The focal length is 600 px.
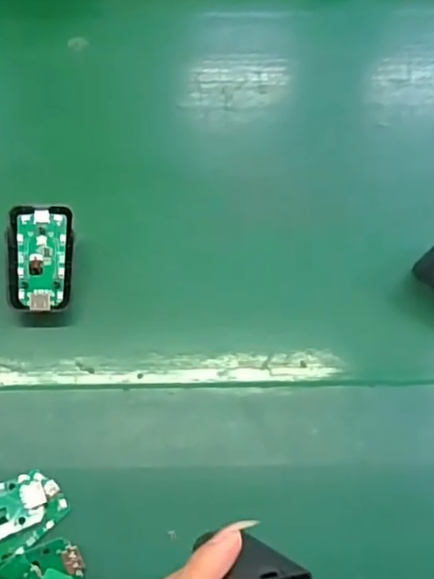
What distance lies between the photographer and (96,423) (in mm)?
355

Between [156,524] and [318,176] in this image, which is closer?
[156,524]

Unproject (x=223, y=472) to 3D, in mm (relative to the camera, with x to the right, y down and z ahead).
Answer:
(4, 111, 361)

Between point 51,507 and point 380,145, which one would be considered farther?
point 380,145

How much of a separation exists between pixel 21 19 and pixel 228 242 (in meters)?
0.269

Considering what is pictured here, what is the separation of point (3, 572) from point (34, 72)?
418 mm

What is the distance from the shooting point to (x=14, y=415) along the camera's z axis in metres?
0.347

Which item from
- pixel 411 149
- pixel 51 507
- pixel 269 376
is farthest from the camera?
pixel 411 149

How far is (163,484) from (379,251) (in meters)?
0.273

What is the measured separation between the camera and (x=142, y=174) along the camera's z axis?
55.3 cm

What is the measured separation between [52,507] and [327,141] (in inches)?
14.48

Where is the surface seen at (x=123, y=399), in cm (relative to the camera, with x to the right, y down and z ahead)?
(-5.8, 6.8, 36.4)

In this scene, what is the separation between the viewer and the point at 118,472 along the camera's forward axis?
0.350 metres

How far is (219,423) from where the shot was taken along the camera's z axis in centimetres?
36.9

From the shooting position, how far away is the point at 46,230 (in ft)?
1.270

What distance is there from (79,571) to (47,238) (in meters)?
0.205

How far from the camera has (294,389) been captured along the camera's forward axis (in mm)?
387

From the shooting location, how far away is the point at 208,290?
55.9cm

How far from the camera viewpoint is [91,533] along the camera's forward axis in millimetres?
335

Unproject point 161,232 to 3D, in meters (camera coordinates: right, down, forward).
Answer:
(-0.052, -0.051, 0.558)

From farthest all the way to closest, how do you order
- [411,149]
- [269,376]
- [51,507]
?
[411,149] → [269,376] → [51,507]

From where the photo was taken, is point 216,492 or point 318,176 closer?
point 216,492
